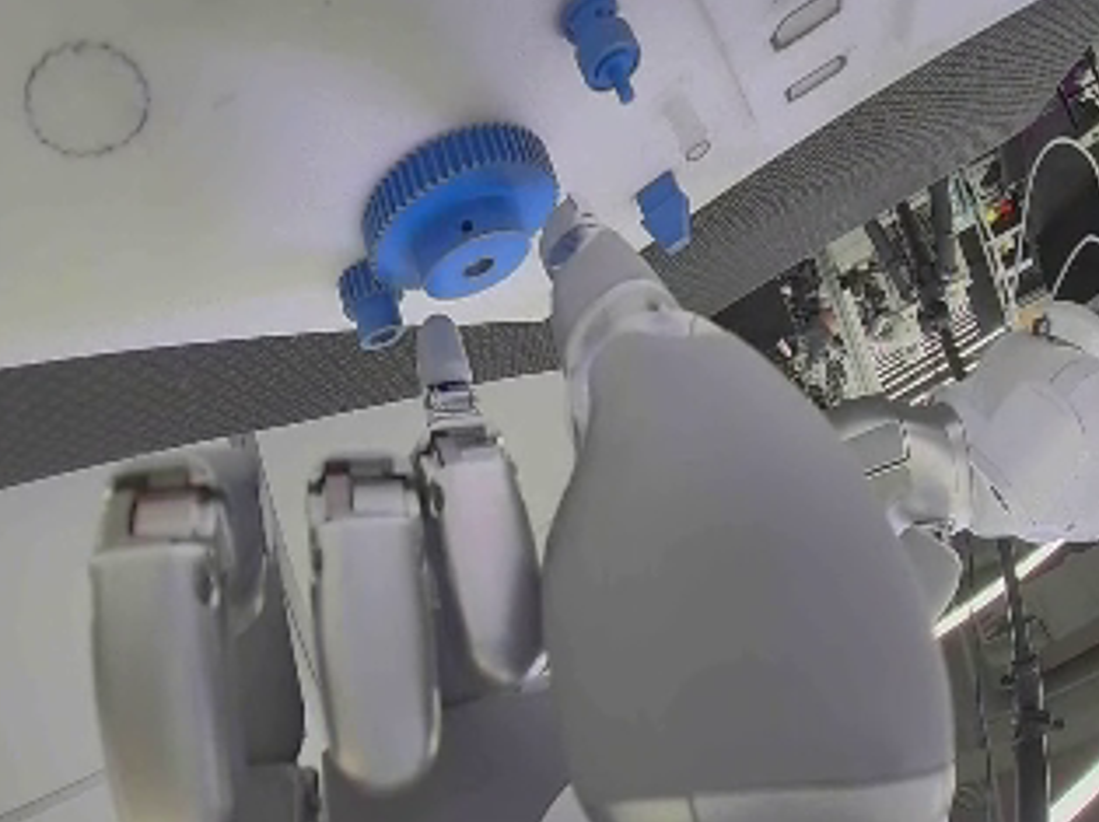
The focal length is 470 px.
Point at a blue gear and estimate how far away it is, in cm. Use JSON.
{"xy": [460, 208], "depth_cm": 12.4}
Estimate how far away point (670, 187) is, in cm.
19.0
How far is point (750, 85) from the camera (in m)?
0.14
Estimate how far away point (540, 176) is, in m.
0.13
